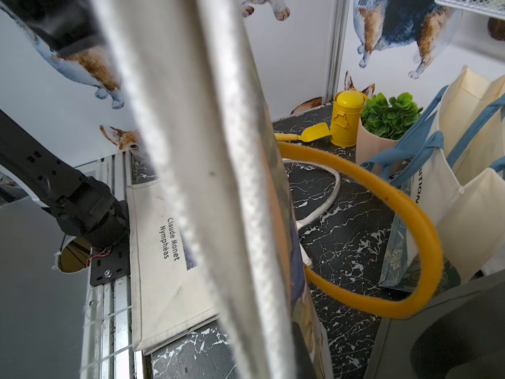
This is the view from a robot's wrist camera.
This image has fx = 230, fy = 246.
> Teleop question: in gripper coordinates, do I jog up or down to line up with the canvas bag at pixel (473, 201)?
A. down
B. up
A.
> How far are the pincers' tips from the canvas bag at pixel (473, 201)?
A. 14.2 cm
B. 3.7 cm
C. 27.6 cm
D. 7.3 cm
C.
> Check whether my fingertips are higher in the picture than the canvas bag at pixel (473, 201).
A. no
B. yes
A.
